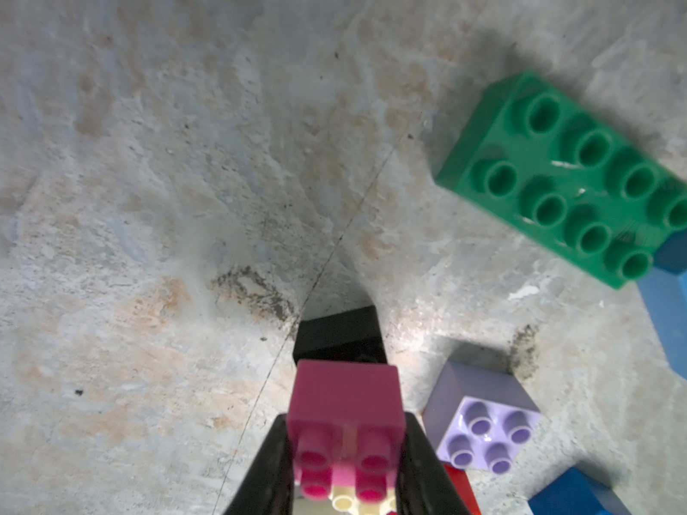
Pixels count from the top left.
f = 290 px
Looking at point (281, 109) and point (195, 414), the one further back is point (195, 414).
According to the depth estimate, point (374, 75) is 9.0cm from the camera.
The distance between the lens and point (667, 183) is 8.2cm.
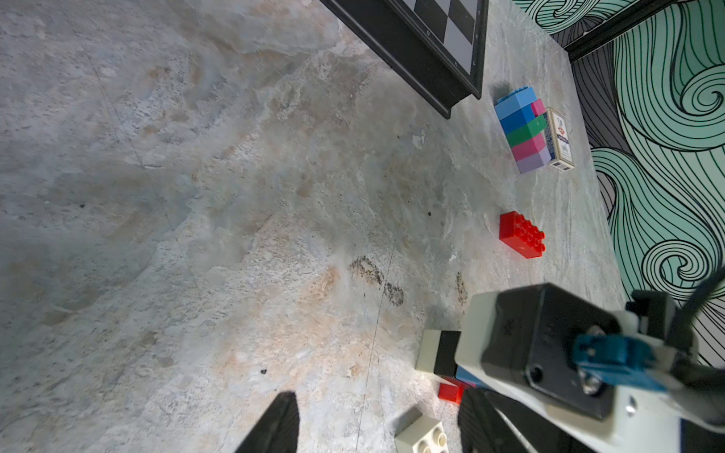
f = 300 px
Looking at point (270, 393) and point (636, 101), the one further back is point (636, 101).
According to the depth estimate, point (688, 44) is 56.2cm from the camera.
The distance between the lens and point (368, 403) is 20.6cm.
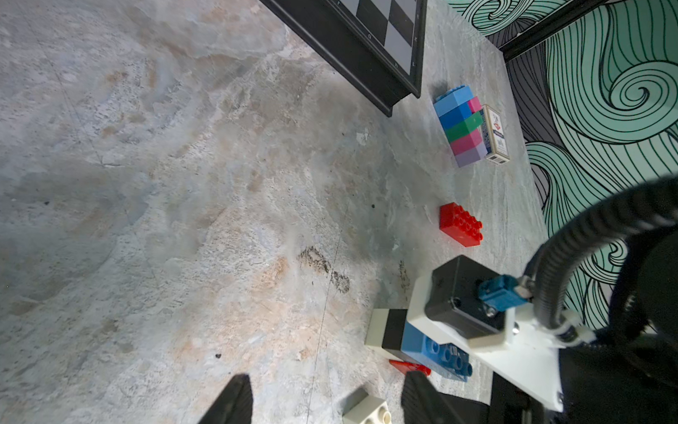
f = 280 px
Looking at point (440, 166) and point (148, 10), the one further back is point (440, 166).
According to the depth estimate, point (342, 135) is 28.5cm from the camera.
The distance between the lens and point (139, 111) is 17.0cm.
